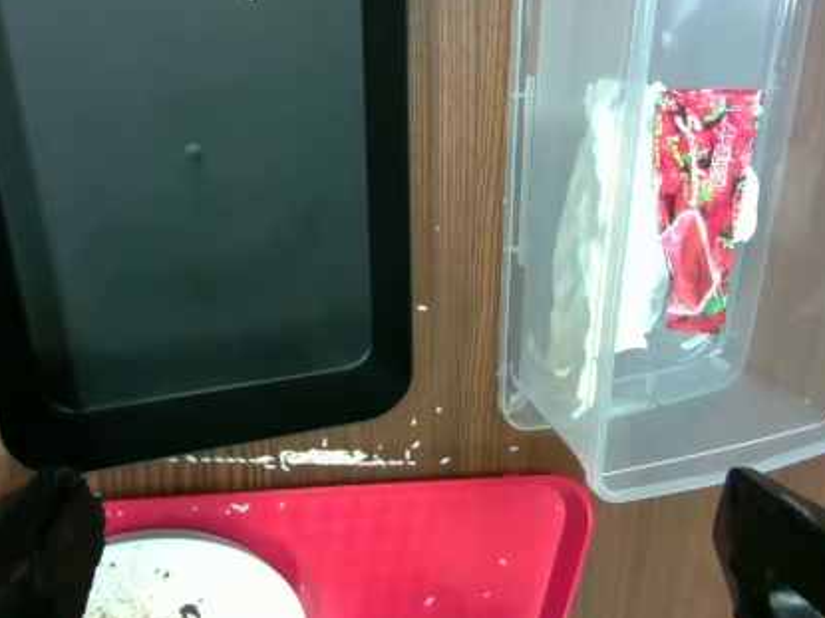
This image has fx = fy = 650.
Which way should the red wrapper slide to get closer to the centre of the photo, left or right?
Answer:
left
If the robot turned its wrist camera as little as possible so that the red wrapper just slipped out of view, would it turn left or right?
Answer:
left
